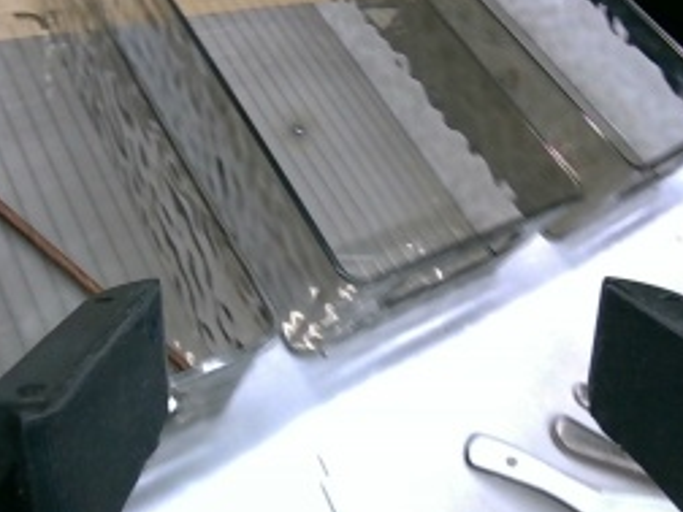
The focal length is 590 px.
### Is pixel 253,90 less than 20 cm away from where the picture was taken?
no

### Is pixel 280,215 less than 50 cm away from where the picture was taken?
yes

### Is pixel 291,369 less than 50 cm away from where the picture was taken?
yes

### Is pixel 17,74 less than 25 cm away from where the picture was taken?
no

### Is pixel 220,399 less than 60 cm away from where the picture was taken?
yes

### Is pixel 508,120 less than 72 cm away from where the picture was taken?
yes

